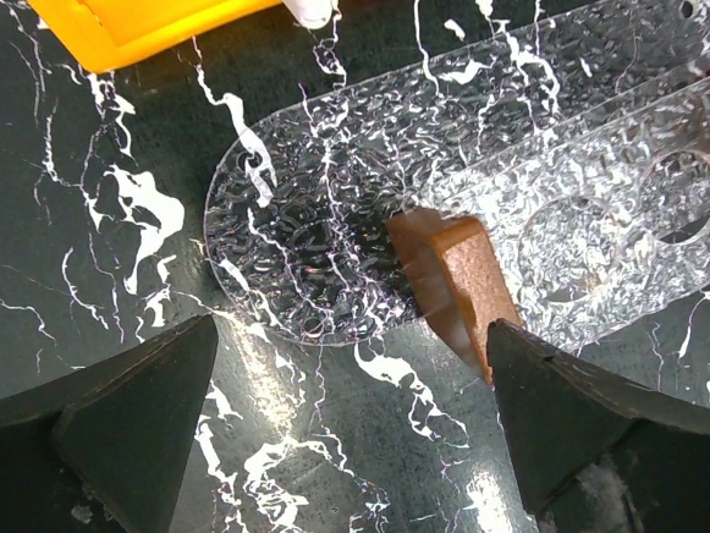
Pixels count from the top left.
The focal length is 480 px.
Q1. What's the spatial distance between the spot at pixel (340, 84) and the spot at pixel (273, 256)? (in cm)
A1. Around 8.6 cm.

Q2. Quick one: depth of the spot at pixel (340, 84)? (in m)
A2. Around 0.220 m.

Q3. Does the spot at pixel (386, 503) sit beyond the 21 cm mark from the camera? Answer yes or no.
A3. Yes.

